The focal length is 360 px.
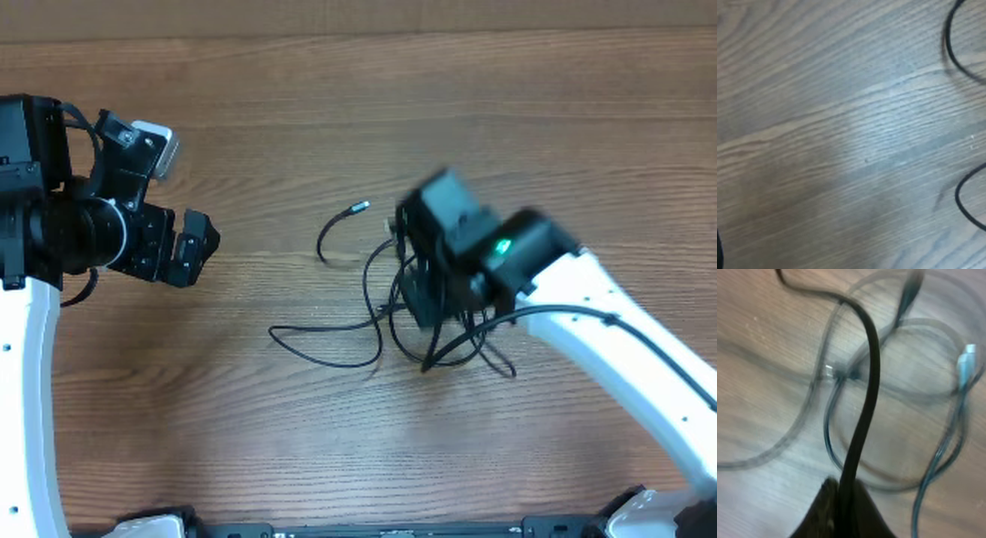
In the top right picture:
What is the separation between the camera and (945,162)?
0.361 metres

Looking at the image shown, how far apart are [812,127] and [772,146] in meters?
0.042

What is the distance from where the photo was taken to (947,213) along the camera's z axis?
35.8 centimetres

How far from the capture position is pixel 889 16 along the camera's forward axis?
1.206 ft

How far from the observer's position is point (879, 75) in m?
0.365

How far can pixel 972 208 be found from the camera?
1.176 ft

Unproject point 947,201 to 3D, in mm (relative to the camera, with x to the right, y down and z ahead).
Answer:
(99, 68, 359)

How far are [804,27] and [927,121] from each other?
6.17 inches

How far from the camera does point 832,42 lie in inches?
14.43

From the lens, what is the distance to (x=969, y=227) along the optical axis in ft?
1.173

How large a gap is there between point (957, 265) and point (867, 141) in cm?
15.5

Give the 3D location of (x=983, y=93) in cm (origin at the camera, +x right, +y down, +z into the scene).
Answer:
(13.9, -4.4, 36.3)

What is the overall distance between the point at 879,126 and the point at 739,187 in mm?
146

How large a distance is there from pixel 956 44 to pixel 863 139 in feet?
0.462

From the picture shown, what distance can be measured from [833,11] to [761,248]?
0.243 metres

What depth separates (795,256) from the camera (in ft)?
1.173

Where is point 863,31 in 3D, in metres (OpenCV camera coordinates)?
(0.013, -0.106, 0.367)

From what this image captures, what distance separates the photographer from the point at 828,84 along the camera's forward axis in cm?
36.5
